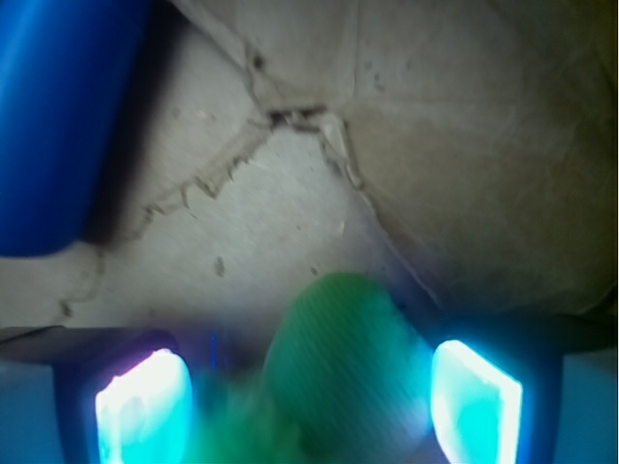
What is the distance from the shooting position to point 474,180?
7.1cm

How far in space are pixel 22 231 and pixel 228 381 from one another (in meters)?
0.057

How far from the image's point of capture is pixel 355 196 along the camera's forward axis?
0.075 meters

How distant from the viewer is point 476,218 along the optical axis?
0.071 meters

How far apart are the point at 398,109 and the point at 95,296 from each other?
0.089 m

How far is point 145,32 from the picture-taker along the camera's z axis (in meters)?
0.070

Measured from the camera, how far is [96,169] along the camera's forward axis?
0.071 meters

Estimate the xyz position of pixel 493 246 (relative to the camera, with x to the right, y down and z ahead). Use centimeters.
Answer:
(4.5, 0.2, 7.1)

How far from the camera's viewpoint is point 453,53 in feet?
0.232

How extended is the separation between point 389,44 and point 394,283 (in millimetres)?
56

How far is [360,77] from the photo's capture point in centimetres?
7.3

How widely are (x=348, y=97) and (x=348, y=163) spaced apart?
0.60 inches

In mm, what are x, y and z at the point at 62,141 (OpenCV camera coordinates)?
(-46, -19, 61)

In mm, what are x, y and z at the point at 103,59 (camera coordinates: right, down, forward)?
(-38, -36, 61)

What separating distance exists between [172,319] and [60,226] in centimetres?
3.4

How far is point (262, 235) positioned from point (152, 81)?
0.048 meters

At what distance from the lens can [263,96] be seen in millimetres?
72

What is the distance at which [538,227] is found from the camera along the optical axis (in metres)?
0.069
